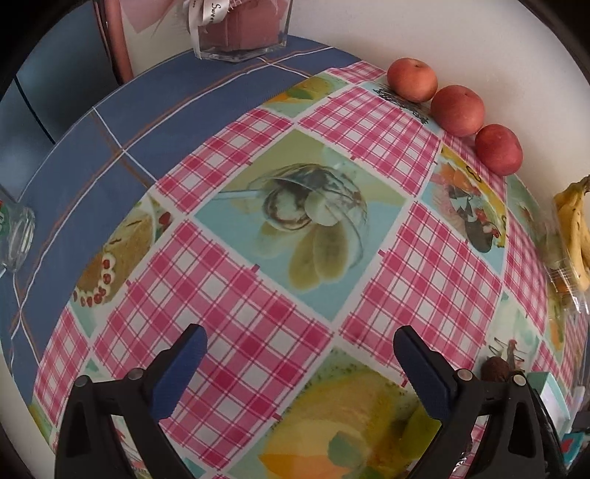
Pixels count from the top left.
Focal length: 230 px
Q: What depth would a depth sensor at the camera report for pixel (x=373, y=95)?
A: roughly 0.205m
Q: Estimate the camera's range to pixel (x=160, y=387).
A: roughly 0.059m
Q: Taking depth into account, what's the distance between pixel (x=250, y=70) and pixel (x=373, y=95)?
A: roughly 0.157m
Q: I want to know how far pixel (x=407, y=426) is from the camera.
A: roughly 0.101m
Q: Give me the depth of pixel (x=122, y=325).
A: roughly 0.110m
